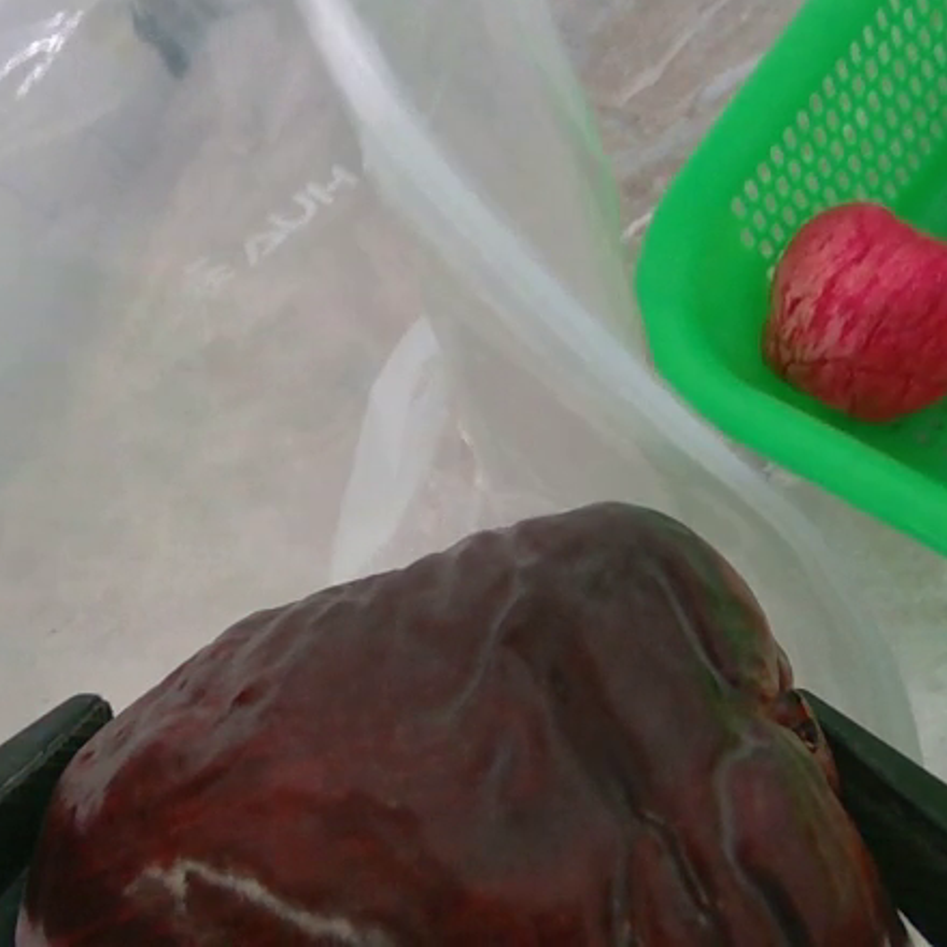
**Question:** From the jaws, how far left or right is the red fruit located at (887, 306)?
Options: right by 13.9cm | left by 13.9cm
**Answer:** right by 13.9cm

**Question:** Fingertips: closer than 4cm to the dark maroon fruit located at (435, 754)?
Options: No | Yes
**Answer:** Yes

